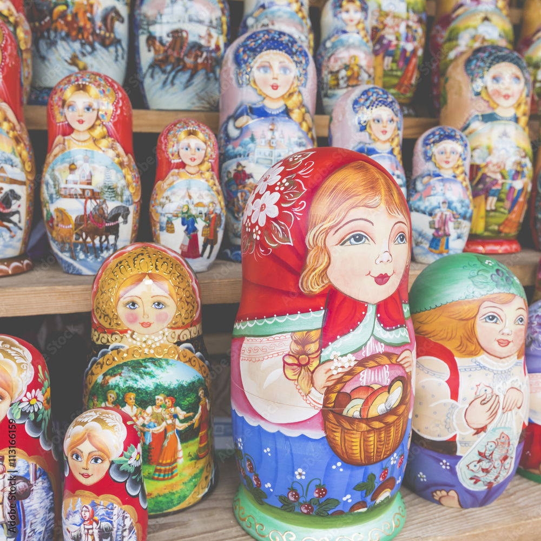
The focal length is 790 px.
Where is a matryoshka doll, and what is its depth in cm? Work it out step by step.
Position in the image: (154, 368)
Endpoints: (131, 245), (180, 509)
Size in pixels = √((180 − 131)² + (509 − 245)²) = 269 px
Actual size ≈ 17.5 cm
Distance = focal length × actual size / size in pixels = 790 × 17.5 / 269 = 51.4 cm
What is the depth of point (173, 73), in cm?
67.8
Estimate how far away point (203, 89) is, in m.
0.694
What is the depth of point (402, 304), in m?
0.491
